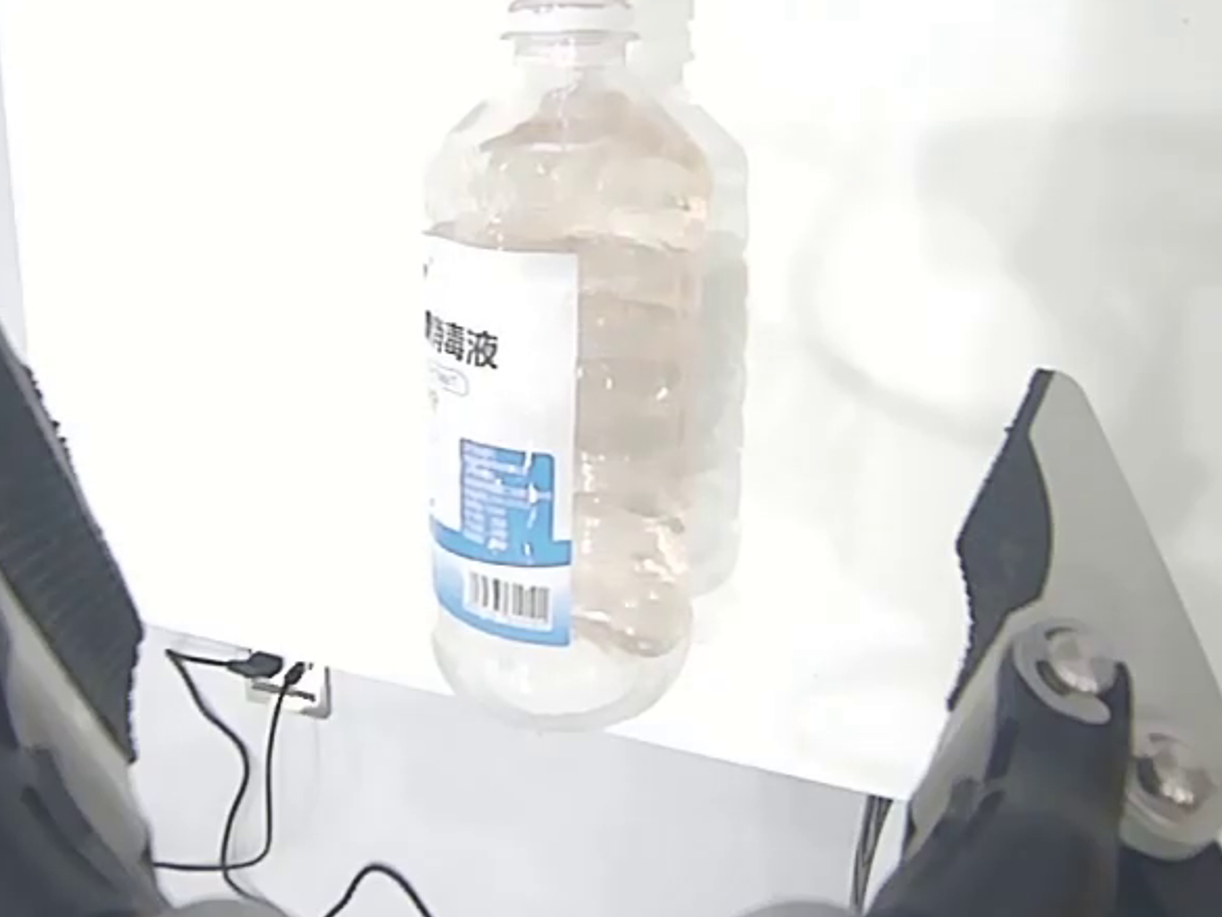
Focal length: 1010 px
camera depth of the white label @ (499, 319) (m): 0.210
